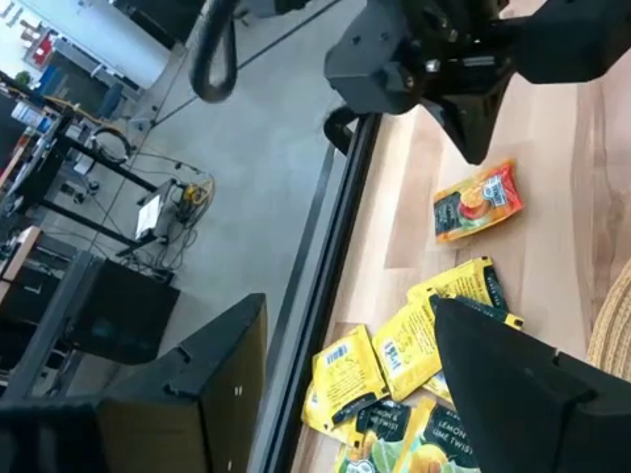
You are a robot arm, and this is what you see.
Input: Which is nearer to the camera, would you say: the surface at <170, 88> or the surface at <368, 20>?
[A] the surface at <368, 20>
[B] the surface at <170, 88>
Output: [A] the surface at <368, 20>
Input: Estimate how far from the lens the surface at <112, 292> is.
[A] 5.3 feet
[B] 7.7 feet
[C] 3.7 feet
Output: [B] 7.7 feet
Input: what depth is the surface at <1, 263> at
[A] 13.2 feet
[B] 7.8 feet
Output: [B] 7.8 feet
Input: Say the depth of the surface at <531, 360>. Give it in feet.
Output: 0.2 feet
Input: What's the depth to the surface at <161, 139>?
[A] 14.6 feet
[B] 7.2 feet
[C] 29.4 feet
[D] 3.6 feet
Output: [A] 14.6 feet
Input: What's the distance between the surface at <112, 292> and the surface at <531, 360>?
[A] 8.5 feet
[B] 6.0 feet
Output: [A] 8.5 feet
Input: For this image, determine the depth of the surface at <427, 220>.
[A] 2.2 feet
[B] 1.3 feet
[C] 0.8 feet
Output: [B] 1.3 feet
